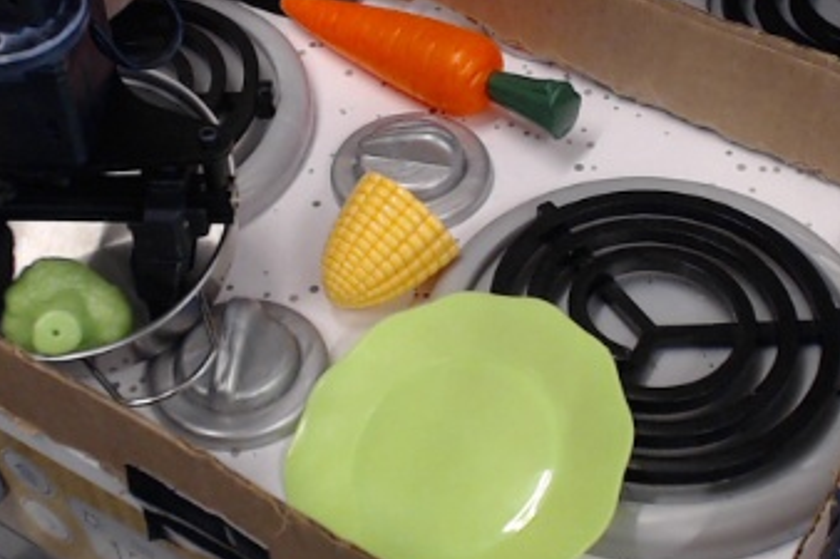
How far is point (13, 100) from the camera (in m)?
0.38
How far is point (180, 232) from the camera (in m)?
0.41
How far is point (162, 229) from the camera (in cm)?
41.2
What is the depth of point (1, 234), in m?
0.45
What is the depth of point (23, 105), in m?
0.39
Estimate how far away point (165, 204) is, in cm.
41.1
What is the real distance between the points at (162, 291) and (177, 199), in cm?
3.4
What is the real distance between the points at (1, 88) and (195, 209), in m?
0.07
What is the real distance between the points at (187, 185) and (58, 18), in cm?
6.2
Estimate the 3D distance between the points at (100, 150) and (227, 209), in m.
0.04
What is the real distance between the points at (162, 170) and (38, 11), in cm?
6.8
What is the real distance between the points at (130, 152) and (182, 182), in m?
0.02
